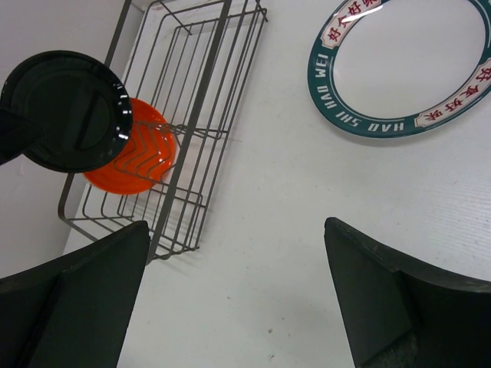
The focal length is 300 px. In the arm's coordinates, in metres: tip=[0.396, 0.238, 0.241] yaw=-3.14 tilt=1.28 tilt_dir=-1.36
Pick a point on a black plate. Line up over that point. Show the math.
Black plate: at (65, 91)
Spot straight below the gripper: (357, 260)
Offset right in the picture ≈ -0.271 m
Offset up in the picture ≈ 0.203 m
Picture right, in the arm's axes = (cos(yaw), sin(yaw)) = (cos(-3.14), sin(-3.14)) = (-1.000, -0.002)
Picture up, in the arm's axes = (-sin(yaw), cos(yaw)) = (0.002, -1.000)
Move = offset right × picture right + offset up × picture up = -0.271 × (-1.000, -0.002) + 0.203 × (0.002, -1.000) = (0.271, -0.202) m
Goal = tip + move = (0.396, 0.238) + (0.271, -0.202) = (0.667, 0.036) m
Length of the move = √(0.271² + (-0.202)²) = 0.338 m
Already lined up (within 0.02 m)? 0.338 ≥ 0.02, so no
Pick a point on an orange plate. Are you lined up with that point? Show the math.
Orange plate: at (147, 155)
Spot straight below the gripper: (357, 260)
Offset right in the picture ≈ -0.301 m
Offset up in the picture ≈ 0.183 m
Picture right, in the arm's axes = (cos(yaw), sin(yaw)) = (cos(-3.14), sin(-3.14)) = (-1.000, -0.002)
Picture up, in the arm's axes = (-sin(yaw), cos(yaw)) = (0.002, -1.000)
Move = offset right × picture right + offset up × picture up = -0.301 × (-1.000, -0.002) + 0.183 × (0.002, -1.000) = (0.301, -0.182) m
Goal = tip + move = (0.396, 0.238) + (0.301, -0.182) = (0.697, 0.056) m
Length of the move = √(0.301² + (-0.182)²) = 0.352 m
Lined up (within 0.02 m)? 0.352 ≥ 0.02, so no
